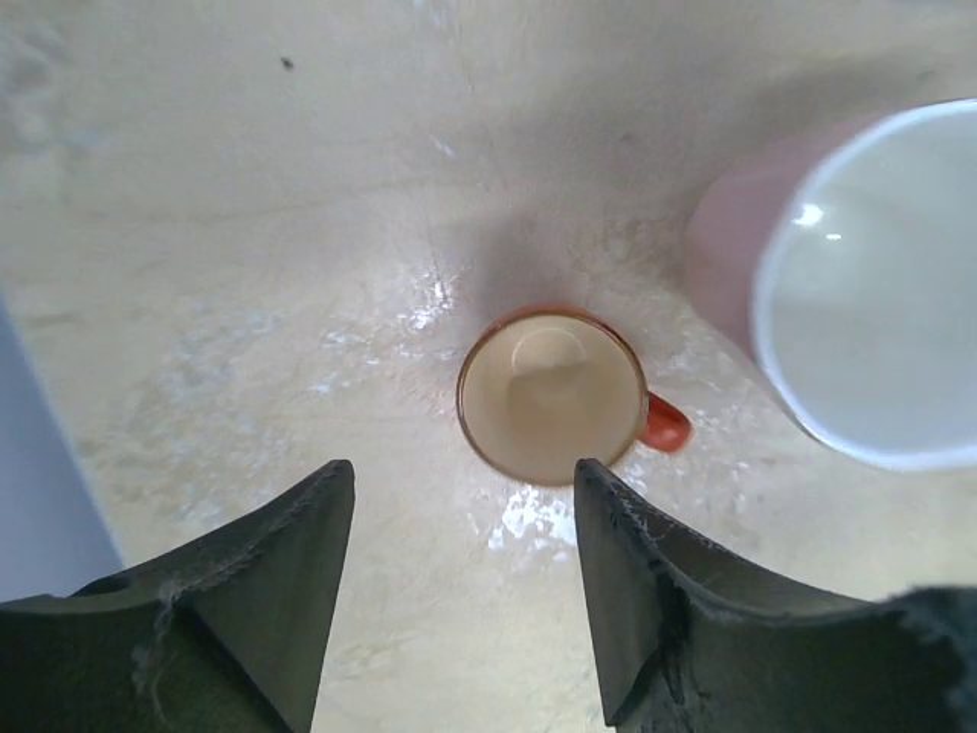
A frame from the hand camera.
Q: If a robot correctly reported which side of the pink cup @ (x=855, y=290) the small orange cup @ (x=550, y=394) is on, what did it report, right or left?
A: Left.
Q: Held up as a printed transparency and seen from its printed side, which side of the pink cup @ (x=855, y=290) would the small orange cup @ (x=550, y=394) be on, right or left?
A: Left.
